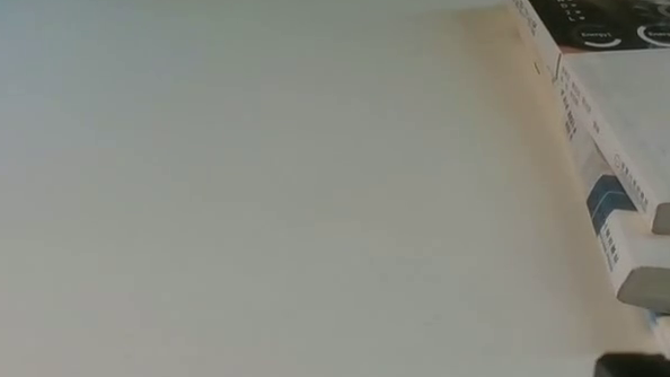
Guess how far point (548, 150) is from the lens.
~390 millimetres

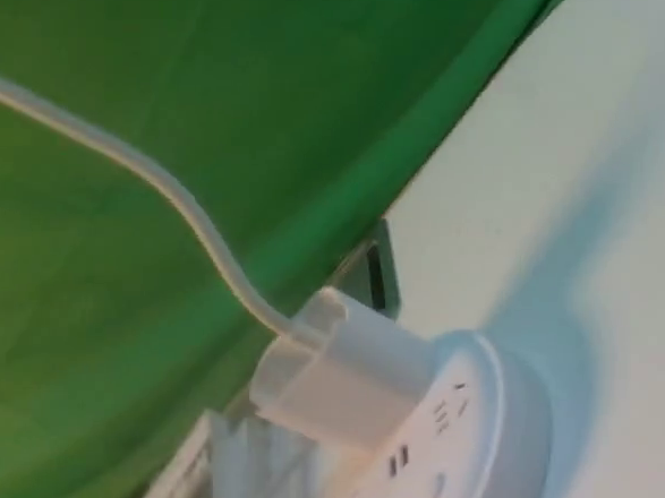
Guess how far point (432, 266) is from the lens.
~615 millimetres

